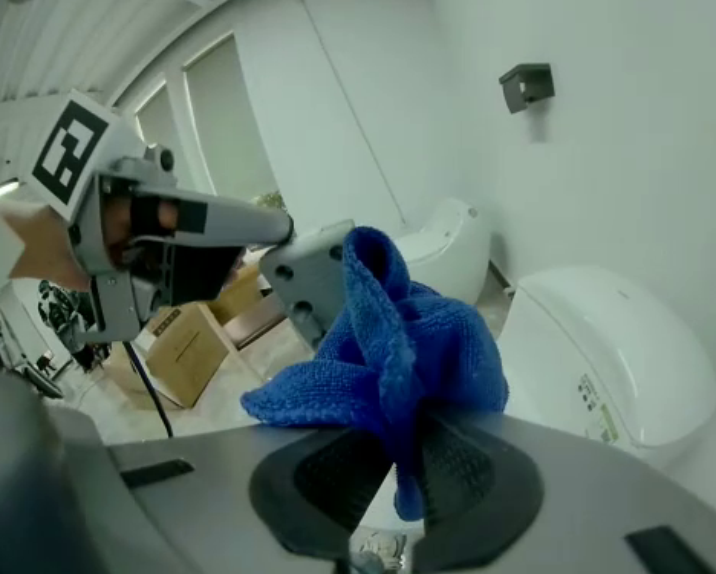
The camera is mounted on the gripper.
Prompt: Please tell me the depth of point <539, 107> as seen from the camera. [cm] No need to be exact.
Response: That's 50 cm.

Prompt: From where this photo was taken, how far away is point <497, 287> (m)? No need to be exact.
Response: Point <497, 287> sits about 1.37 m away.

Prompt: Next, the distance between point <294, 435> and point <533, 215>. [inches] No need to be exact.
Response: It comes to 42 in.

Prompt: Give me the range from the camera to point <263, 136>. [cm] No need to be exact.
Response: Estimated at 175 cm.

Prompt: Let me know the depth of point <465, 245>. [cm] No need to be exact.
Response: It's roughly 106 cm from the lens.

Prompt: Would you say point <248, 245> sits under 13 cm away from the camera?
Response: no

